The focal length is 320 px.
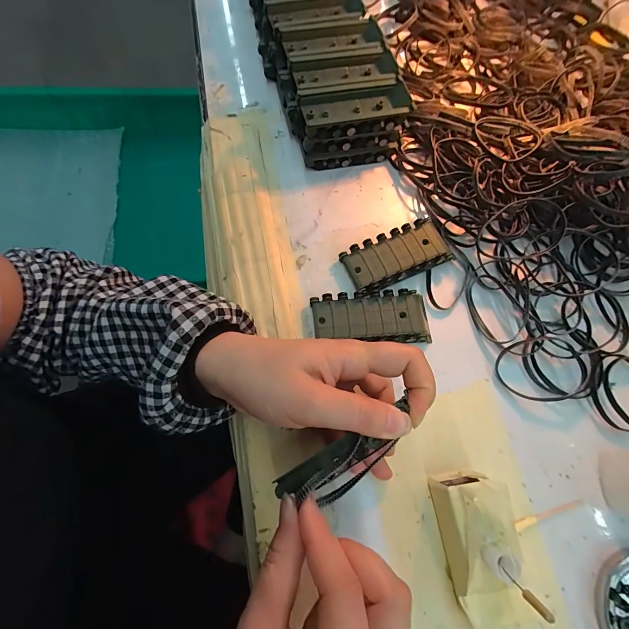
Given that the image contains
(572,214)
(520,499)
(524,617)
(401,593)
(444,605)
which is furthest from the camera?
(572,214)

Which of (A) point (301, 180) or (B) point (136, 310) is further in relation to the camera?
(A) point (301, 180)

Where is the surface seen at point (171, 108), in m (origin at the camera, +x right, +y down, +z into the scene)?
(-0.256, -0.369, 0.573)

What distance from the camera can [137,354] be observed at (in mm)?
220

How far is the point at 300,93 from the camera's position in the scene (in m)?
0.29

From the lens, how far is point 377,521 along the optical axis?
221 millimetres

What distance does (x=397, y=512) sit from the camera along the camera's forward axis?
0.731 feet

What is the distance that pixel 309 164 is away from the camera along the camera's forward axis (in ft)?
1.03

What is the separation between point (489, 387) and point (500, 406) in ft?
0.05

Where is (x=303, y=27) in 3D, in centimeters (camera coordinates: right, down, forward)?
(-1.1, -29.2, 32.6)

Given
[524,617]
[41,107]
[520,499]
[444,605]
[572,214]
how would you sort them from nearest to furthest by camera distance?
[524,617]
[444,605]
[520,499]
[572,214]
[41,107]

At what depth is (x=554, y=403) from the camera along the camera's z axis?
0.828 ft

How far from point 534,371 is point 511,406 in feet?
0.11

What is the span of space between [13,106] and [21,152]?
69 millimetres

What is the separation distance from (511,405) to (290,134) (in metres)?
0.33

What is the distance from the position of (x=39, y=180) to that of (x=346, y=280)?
2.009 ft

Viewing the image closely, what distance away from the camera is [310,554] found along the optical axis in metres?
0.15

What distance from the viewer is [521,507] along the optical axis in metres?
0.23

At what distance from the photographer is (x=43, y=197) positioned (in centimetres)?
55.6

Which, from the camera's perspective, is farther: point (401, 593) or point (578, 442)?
point (578, 442)

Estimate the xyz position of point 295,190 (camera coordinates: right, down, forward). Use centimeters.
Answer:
(-1.8, -12.0, 31.1)

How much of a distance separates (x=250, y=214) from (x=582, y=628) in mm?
378

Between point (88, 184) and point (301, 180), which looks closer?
point (301, 180)
